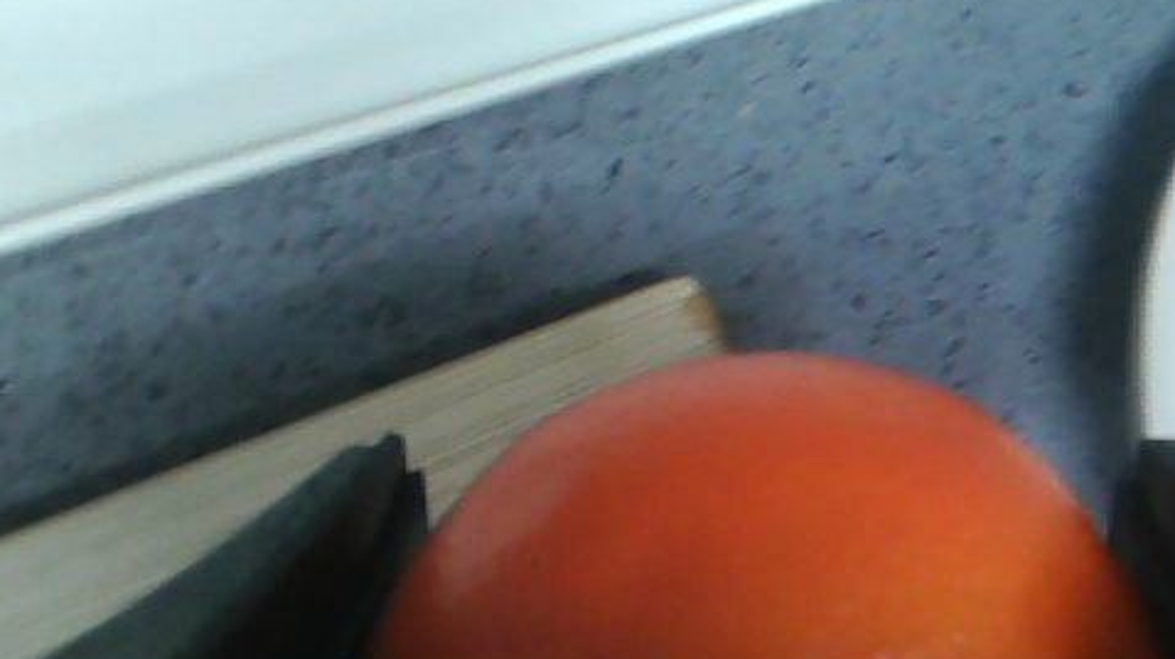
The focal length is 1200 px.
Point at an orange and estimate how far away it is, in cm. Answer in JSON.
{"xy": [770, 623], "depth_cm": 8.2}
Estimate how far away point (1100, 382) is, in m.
0.244
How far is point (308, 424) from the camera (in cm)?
18.3
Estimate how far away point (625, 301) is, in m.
0.202
